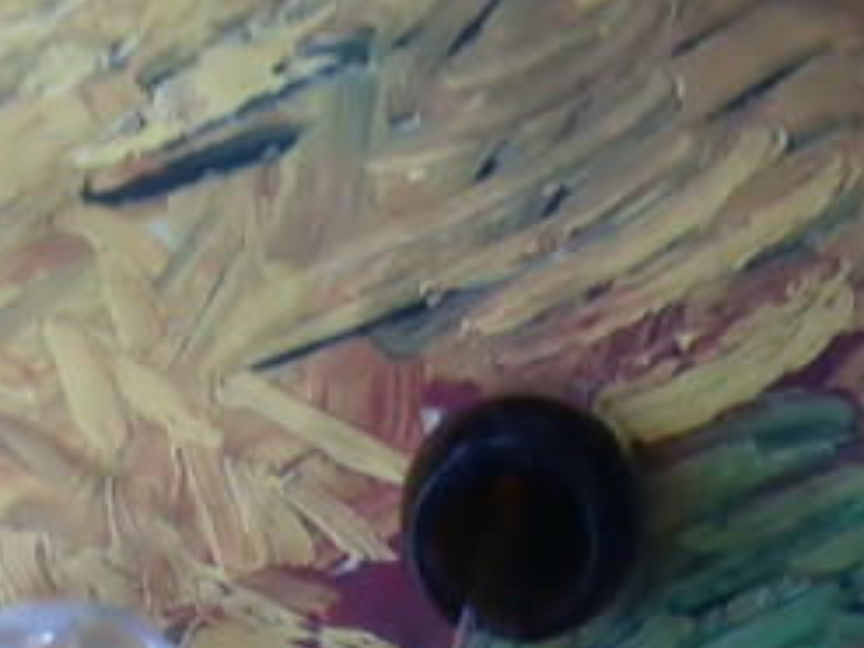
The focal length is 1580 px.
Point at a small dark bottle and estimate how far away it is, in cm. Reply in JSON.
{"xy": [522, 495], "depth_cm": 32.3}
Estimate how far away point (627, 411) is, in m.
0.416
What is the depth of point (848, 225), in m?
0.409
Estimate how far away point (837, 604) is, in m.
0.413
